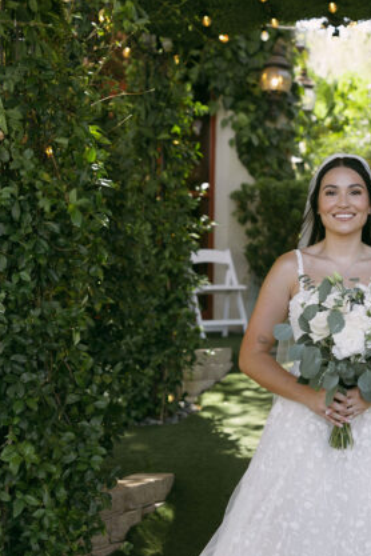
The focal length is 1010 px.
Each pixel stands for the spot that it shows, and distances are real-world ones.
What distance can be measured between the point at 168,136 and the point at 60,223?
10.6 ft

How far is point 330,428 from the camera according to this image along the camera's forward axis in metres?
3.90

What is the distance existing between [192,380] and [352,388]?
5700 mm

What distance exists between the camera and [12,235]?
441cm

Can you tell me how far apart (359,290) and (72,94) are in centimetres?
175

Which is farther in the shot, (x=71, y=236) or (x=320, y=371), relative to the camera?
(x=71, y=236)

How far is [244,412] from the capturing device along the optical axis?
9.03m

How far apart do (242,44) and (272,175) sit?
67.6 inches

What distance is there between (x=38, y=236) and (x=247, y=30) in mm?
3566

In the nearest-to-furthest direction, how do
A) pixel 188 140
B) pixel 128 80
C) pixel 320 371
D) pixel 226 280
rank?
pixel 320 371 < pixel 128 80 < pixel 188 140 < pixel 226 280

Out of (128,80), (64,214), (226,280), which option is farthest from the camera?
(226,280)

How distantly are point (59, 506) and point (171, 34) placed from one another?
12.1 ft

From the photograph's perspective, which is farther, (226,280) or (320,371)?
(226,280)

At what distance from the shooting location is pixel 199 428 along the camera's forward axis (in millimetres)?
8414

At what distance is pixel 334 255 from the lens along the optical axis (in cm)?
413

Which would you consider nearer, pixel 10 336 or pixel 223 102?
pixel 10 336

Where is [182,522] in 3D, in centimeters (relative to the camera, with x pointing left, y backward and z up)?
(1, -639, -150)

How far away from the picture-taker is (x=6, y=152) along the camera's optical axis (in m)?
4.39

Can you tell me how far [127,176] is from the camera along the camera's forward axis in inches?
242

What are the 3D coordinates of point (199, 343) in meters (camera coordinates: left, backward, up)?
(-0.12, -8.45, -0.54)

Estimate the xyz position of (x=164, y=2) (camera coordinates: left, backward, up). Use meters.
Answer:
(0.13, -6.44, 1.78)

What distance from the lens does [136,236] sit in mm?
6253

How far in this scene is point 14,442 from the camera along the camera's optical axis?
4.49m
